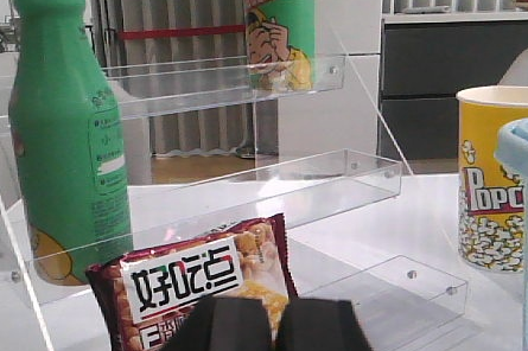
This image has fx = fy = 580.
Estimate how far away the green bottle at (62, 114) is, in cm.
34.1
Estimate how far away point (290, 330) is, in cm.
9.9
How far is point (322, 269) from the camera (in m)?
0.629
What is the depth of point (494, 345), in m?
0.482
